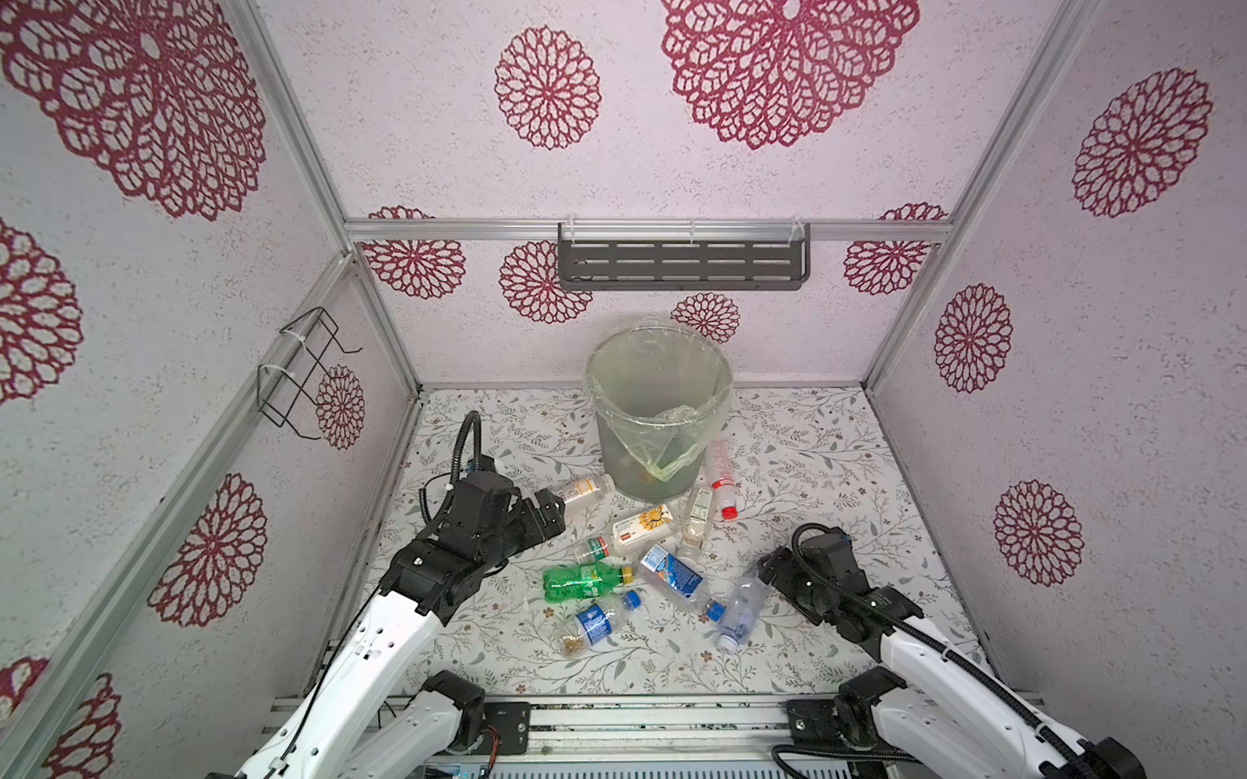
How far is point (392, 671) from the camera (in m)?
0.46
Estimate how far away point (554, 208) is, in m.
0.93
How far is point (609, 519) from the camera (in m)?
0.99
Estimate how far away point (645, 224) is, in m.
0.94
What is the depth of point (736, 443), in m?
1.13
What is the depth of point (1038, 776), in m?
0.42
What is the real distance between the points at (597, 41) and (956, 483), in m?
1.03
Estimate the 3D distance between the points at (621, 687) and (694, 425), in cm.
44.7
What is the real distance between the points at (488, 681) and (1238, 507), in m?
1.00
